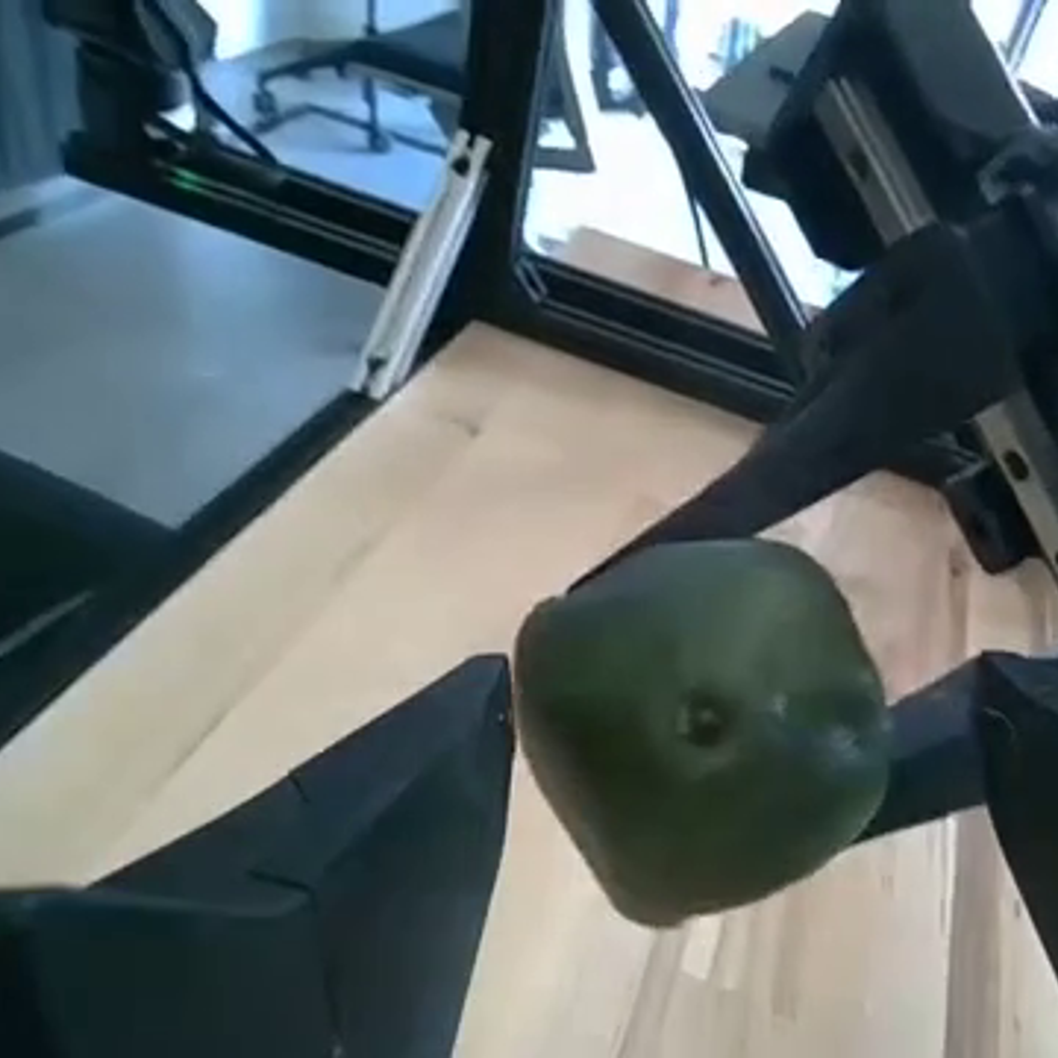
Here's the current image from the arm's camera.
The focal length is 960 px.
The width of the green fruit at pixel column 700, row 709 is 4.2 cm.
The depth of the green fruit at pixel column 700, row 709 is 10.6 cm.
